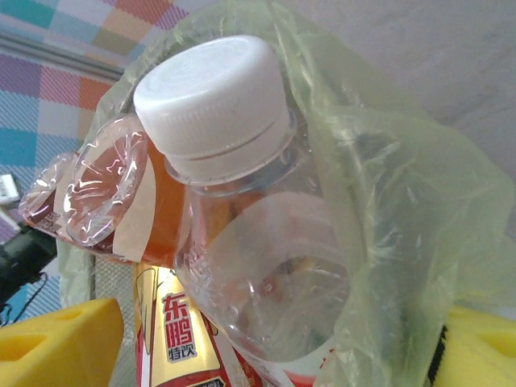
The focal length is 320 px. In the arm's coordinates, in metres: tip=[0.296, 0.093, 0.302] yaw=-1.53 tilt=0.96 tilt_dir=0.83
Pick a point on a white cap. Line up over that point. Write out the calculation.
White cap: pixel (212, 110)
Spot straight below the gripper: (482, 262)
Offset right in the image: about 0.006 m (measured parallel to the ground, though from here the point appears left of the landing spot)
Offset up in the image: about 0.055 m
Image right, in the arm's axes = (cos(yaw), sin(yaw)) = (cos(-1.53), sin(-1.53)) = (0.041, -0.999)
Image up, in the arm's axes = (-sin(yaw), cos(yaw)) = (0.999, 0.041)
Move = offset right * image right + offset up * image up = 0.006 * (0.041, -0.999) + 0.055 * (0.999, 0.041) = (0.055, -0.004) m
Goal = tip + move = (0.296, 0.093) + (0.055, -0.004) = (0.351, 0.089) m
Distance to move = sqrt(0.055^2 + (-0.004)^2) = 0.055 m
Lined up before the move (within 0.02 m)? 0.055 >= 0.02, so no
